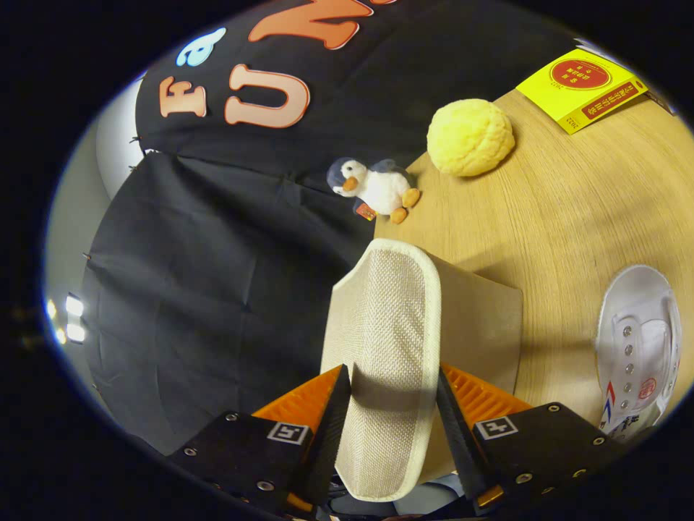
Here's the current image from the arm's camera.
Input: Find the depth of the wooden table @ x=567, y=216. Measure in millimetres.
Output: 187
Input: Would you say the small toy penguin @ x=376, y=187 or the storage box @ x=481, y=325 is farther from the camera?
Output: small toy penguin
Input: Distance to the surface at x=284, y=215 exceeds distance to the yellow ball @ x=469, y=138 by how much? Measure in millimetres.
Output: 695
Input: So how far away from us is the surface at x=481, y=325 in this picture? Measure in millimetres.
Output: 170
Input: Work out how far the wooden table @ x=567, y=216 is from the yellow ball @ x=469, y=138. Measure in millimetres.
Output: 188
